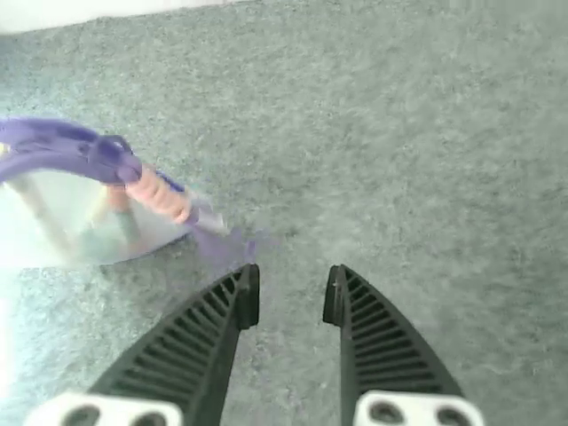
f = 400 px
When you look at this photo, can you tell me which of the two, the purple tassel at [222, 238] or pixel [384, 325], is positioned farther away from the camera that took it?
The purple tassel at [222, 238].

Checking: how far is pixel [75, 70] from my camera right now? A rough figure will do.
47 cm.

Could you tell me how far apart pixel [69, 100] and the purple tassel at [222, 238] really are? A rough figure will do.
26 cm.

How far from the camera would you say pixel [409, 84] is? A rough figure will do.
37 cm.

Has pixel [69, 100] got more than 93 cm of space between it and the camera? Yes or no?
No.

